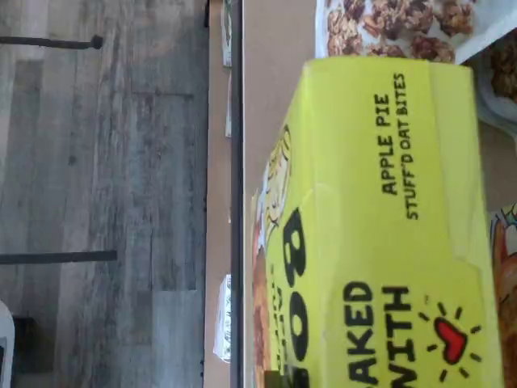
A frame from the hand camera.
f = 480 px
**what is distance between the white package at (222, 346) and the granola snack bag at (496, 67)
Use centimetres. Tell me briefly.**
Just about 56.3cm.

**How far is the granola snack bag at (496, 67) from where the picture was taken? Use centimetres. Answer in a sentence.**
The camera is 28.8cm from the granola snack bag at (496, 67).

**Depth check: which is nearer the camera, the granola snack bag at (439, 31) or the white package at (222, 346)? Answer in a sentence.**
The granola snack bag is closer to the camera.

